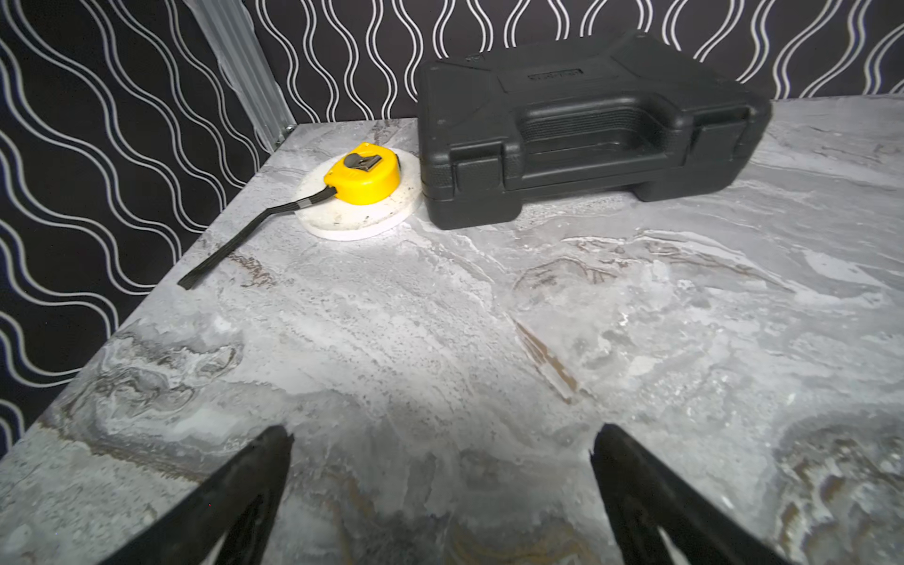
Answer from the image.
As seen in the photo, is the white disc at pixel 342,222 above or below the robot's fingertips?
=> Above
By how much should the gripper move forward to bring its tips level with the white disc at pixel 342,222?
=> 7.1 in
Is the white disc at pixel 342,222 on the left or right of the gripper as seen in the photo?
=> Left
